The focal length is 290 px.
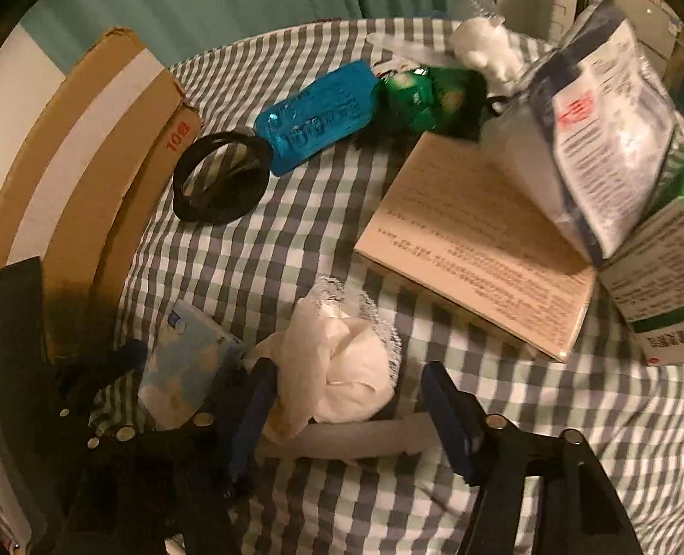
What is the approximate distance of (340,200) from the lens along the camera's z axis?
0.496ft

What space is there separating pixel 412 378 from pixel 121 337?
0.715 feet

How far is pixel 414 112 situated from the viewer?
0.12 metres

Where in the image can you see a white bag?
(605, 133)

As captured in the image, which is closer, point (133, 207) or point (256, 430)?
point (256, 430)

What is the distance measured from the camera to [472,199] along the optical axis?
10.5cm

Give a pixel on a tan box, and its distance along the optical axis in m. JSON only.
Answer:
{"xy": [480, 248], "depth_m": 0.100}

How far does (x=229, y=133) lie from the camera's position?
0.14 metres

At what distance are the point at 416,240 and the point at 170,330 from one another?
13.8 centimetres

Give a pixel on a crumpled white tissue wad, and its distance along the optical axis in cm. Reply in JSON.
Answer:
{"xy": [342, 364], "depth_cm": 10.8}

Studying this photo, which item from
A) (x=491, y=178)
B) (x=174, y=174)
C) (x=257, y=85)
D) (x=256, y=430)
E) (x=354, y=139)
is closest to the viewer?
(x=256, y=430)

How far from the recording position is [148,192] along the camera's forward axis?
0.19 m

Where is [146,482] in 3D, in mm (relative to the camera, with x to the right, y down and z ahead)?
(-54, 54, 47)

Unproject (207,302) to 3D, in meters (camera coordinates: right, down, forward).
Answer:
(-0.081, 0.015, 0.156)

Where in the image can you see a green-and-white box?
[665, 281]

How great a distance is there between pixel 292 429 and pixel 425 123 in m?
0.15

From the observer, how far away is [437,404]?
8.8 centimetres

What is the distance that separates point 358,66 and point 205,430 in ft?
0.72

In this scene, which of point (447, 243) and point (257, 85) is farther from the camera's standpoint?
point (257, 85)

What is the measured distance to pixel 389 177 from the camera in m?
0.15

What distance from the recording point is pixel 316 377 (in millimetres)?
103
